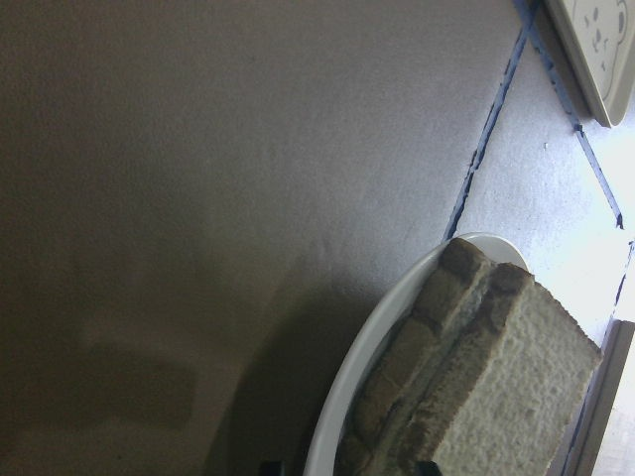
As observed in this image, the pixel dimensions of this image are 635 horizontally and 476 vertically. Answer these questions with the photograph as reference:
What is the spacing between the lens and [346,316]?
213mm

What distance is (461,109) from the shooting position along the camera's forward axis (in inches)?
9.78

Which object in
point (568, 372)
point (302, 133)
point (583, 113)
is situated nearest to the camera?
point (302, 133)

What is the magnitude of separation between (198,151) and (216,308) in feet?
0.18

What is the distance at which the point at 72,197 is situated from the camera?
0.420 feet

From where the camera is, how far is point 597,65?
14.26 inches

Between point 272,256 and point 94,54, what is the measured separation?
89mm

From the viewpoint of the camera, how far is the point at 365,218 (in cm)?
21.1

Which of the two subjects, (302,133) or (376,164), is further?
(376,164)

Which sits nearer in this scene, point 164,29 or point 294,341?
point 164,29

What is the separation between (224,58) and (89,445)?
0.13m

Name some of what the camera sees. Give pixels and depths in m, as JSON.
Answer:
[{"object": "bread", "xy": [497, 382], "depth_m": 0.192}]

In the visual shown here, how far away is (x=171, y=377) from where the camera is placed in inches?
6.19

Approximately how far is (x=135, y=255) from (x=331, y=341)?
10.1cm

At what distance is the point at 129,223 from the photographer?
139mm

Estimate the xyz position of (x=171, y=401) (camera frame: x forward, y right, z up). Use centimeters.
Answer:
(15.9, -5.0, -5.5)

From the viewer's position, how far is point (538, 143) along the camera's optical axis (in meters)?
0.32

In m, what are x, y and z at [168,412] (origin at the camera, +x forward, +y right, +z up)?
(0.159, -0.051, -0.059)
